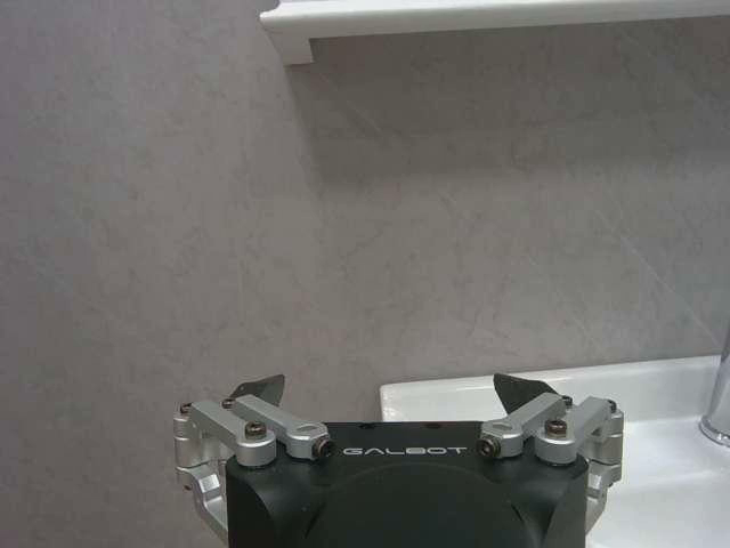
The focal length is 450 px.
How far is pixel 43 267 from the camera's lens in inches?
19.61

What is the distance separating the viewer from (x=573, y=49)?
466 mm

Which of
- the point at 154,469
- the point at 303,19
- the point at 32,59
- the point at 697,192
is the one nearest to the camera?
the point at 303,19

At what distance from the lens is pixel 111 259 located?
49.9 cm

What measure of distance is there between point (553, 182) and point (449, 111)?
0.141m

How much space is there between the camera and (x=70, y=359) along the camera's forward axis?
1.726 feet

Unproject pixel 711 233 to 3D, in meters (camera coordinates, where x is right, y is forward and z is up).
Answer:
(0.404, 0.524, 0.054)

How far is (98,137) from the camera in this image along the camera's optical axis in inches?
18.39

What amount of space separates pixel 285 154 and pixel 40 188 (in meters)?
0.266

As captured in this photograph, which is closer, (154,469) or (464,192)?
(464,192)

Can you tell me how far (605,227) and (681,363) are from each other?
0.660ft

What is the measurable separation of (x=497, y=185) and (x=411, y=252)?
121 millimetres

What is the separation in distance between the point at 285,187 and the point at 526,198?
0.267 metres

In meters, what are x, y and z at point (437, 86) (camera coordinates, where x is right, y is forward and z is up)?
(0.073, 0.469, 0.202)

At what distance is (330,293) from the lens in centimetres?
52.1

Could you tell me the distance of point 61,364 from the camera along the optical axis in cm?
52.7

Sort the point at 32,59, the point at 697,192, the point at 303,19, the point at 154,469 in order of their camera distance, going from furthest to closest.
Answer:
the point at 154,469, the point at 697,192, the point at 32,59, the point at 303,19

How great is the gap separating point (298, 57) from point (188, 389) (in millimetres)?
395

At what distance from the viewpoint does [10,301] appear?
50.6 centimetres

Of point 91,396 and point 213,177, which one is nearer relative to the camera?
point 213,177

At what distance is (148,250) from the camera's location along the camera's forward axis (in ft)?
1.636

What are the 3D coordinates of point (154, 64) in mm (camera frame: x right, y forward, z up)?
(-216, 452, 218)

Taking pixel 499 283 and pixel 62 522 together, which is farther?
pixel 62 522
